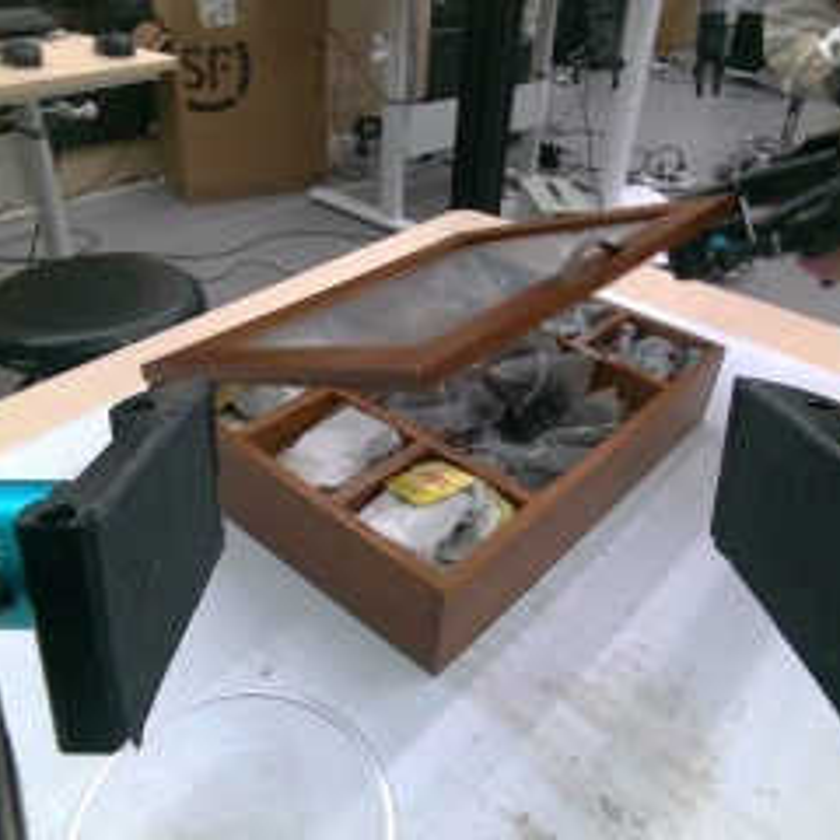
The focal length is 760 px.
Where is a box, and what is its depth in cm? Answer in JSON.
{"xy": [239, 96], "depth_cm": 248.1}
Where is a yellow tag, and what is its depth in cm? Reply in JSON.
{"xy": [435, 481], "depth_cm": 32.4}
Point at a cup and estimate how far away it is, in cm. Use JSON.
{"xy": [250, 764], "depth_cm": 19.4}
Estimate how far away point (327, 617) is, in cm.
32.6
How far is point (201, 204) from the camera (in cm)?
258.7
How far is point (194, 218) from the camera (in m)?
2.48
